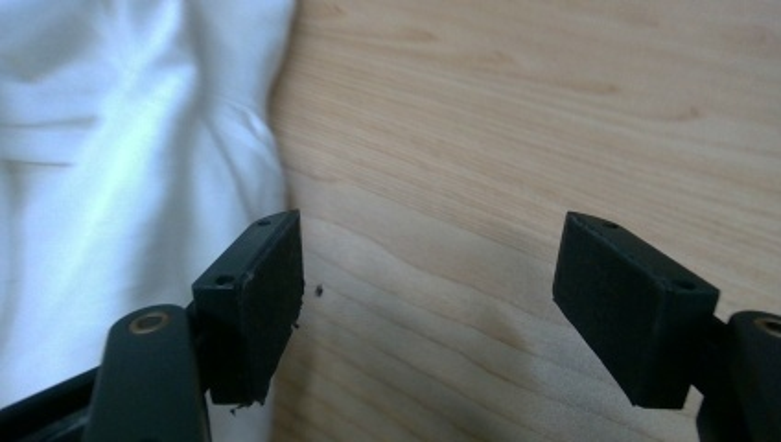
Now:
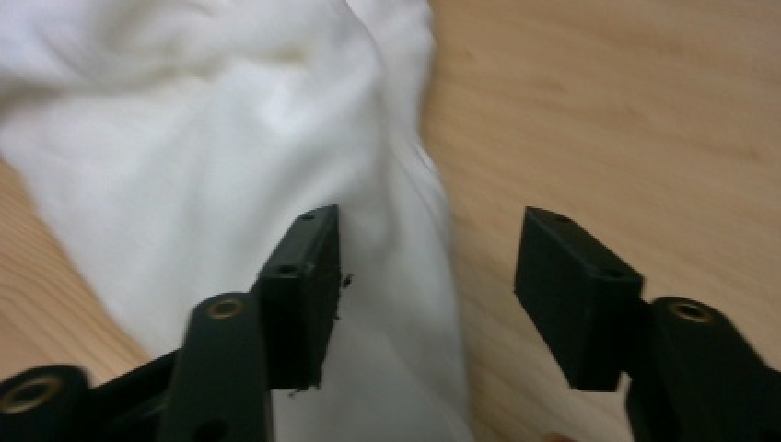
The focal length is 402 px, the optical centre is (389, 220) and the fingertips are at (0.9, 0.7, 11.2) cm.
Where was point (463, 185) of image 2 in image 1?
[323, 142]
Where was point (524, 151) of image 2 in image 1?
[389, 103]
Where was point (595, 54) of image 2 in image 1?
[468, 1]
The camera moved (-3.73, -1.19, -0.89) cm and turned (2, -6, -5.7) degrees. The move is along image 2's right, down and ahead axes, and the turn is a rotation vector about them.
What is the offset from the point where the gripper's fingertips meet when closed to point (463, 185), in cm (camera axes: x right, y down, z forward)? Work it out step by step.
Match in image 1: (323, 142)
Lens distortion: small
Without the rotation = (323, 142) rotated by (-2, 6, 5.7) degrees = (373, 153)
Shift in x = 373 − 463 = -90 px
Pixels from centre = 373 − 389 = -16 px
Depth = (focal length × move right − pixels from centre × move ahead) / shift = (402 × (-3.73) − (-16) × (-0.89)) / (-90) = (-1499.46 − 14.24) / (-90) = -1513.7 / (-90) = 16.8 cm
Right of the camera = (x − centre x) × depth / focal length = (463 − 389) × 16.8 / 402 = 3.1 cm
Down from the camera = (y − centre y) × depth / focal length = (185 − 220) × 16.8 / 402 = -1.5 cm
Offset = (right, down, depth) − fingertips = (3.1, -1.5, 16.8) − (0.9, 0.7, 11.2) = (2.2, -2.2, 5.6) cm
Between the fingers? no
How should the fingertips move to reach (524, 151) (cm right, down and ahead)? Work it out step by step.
Match in image 1: (389, 103)
Lens distortion: small
Without the rotation = (389, 103) rotated by (-2, 6, 5.7) degrees = (442, 120)
Shift in x = 442 − 524 = -82 px
Pixels from centre = 442 − 389 = 53 px
Depth = (focal length × move right − pixels from centre × move ahead) / shift = (402 × (-3.73) − 53 × (-0.89)) / (-82) = (-1499.46 − (-47.17)) / (-82) = -1452.29 / (-82) = 17.7 cm
Right of the camera = (x − centre x) × depth / focal length = (524 − 389) × 17.7 / 402 = 5.9 cm
Down from the camera = (y − centre y) × depth / focal length = (151 − 220) × 17.7 / 402 = -3.0 cm
Offset = (right, down, depth) − fingertips = (5.9, -3.0, 17.7) − (0.9, 0.7, 11.2) = (5.0, -3.7, 6.5) cm
Between the fingers? no
